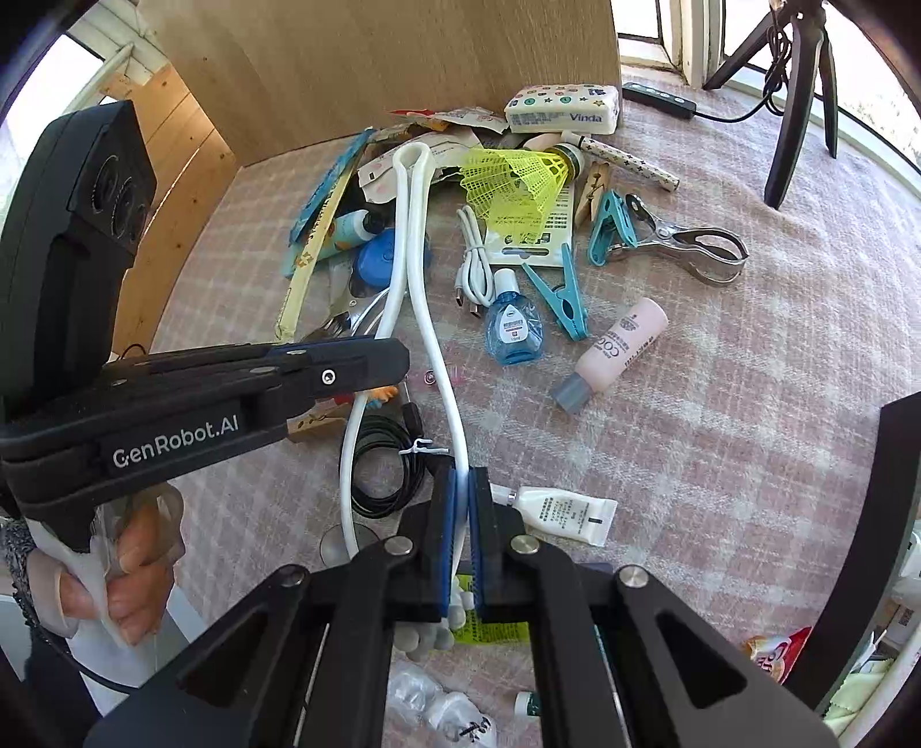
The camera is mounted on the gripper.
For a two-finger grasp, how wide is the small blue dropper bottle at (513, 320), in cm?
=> 2.8 centimeters.
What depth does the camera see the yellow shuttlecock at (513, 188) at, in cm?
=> 20.6 centimeters.
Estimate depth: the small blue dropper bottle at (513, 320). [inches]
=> 7.1 inches.
